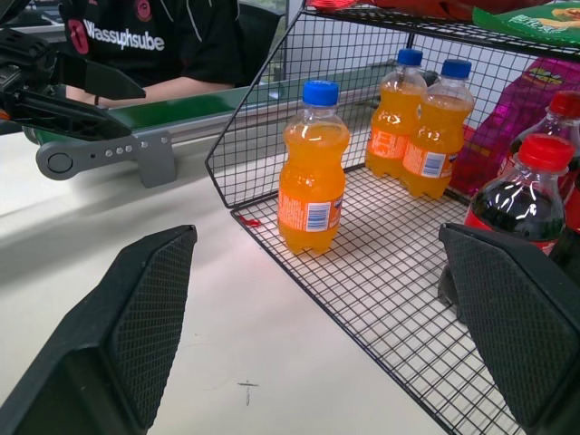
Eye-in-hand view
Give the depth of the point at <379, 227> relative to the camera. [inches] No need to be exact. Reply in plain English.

Roughly 16 inches from the viewpoint.

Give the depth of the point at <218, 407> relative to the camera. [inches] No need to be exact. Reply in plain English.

Roughly 9 inches from the viewpoint.

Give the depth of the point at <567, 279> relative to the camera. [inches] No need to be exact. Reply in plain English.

Roughly 3 inches from the viewpoint.

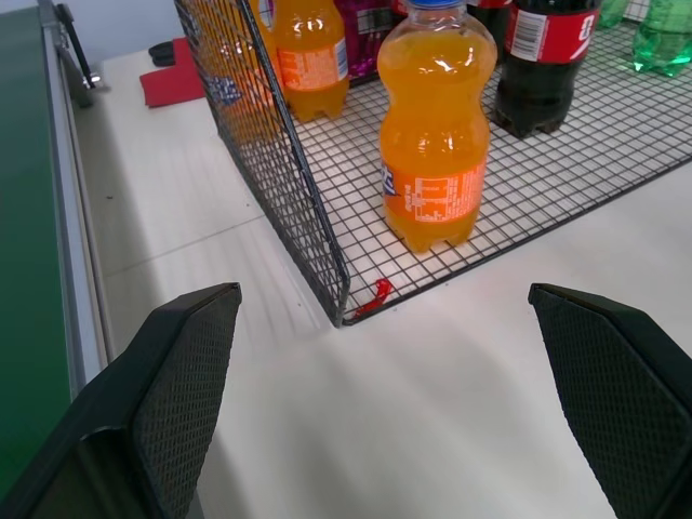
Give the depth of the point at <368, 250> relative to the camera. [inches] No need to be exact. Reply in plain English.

Roughly 12 inches from the viewpoint.

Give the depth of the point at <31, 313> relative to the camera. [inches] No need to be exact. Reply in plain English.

Roughly 7 inches from the viewpoint.

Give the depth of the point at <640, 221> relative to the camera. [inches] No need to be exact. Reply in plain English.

Roughly 12 inches from the viewpoint.

